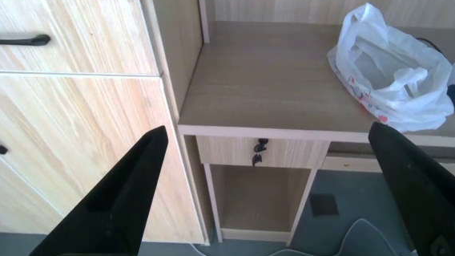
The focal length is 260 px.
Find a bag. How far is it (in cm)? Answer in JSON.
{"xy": [401, 103], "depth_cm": 45.8}
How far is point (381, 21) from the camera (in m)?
0.596
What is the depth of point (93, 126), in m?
0.504
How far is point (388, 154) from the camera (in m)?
0.111
